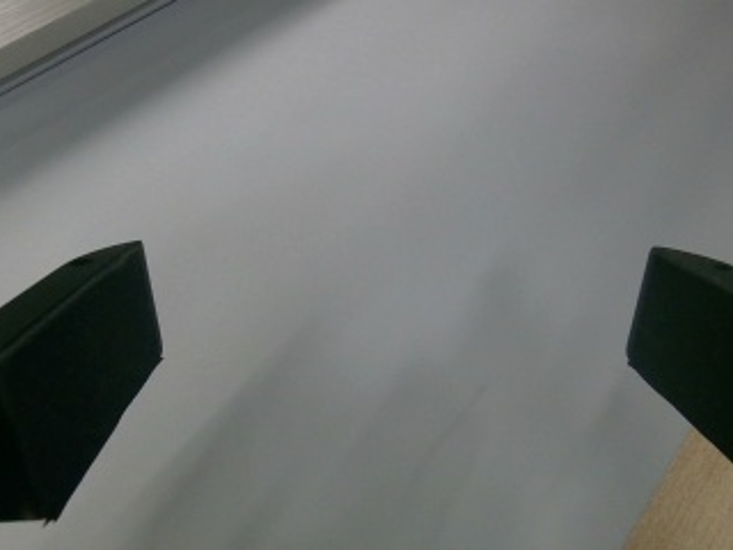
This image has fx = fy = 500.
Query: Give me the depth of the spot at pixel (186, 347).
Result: 13.3 cm
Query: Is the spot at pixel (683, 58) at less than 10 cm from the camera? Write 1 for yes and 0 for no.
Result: 0
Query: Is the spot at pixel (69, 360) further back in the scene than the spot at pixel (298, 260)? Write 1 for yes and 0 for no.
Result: 0
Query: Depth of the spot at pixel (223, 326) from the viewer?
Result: 13.6 cm
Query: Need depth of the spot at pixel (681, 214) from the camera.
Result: 16.1 cm
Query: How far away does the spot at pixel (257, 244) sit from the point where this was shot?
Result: 15.0 cm
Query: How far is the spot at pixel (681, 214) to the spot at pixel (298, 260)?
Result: 12.4 cm
